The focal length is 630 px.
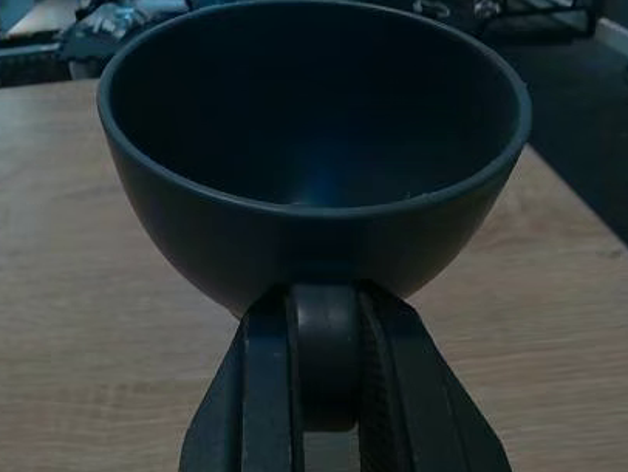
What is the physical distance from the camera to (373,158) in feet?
0.54

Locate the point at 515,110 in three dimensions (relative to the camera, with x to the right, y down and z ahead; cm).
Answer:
(3.6, -2.2, 11.7)

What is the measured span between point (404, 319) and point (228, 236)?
3.0 centimetres

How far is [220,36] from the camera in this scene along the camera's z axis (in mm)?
144

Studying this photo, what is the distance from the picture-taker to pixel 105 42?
154.3 cm

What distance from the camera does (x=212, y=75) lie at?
0.487ft

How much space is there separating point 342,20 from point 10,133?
360 mm

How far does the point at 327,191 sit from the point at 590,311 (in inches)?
4.92

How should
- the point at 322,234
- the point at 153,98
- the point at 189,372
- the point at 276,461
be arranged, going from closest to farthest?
the point at 276,461 → the point at 322,234 → the point at 153,98 → the point at 189,372

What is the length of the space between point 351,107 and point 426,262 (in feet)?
0.20

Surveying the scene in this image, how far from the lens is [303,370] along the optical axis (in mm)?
88

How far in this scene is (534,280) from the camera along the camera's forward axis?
0.26 metres

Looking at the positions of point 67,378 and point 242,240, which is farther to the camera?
point 67,378

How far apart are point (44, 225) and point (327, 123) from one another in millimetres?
212

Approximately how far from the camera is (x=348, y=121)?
162 mm

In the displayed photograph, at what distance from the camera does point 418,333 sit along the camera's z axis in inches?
3.52

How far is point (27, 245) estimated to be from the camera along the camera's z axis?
0.990 feet

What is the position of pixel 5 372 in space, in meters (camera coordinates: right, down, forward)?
(-0.115, 0.051, 0.226)

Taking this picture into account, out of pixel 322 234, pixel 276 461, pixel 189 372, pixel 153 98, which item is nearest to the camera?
pixel 276 461

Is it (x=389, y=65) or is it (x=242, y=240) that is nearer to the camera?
(x=242, y=240)

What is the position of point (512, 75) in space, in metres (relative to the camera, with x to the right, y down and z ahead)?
(0.036, -0.030, 0.121)

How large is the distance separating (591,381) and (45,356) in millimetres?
191

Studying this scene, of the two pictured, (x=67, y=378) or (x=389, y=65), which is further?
(x=67, y=378)
